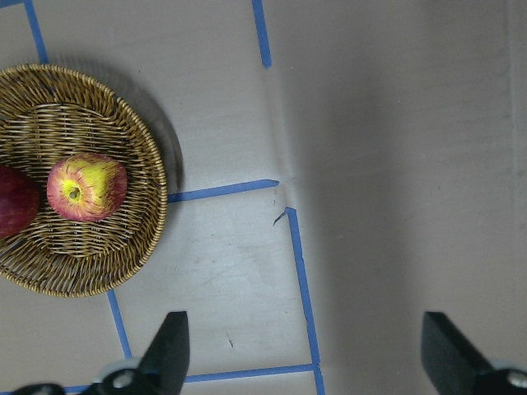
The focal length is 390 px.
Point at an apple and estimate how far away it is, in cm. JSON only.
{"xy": [86, 183], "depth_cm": 36.1}
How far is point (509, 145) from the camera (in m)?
0.392
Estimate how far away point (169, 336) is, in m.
0.119
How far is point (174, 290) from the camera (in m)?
0.463
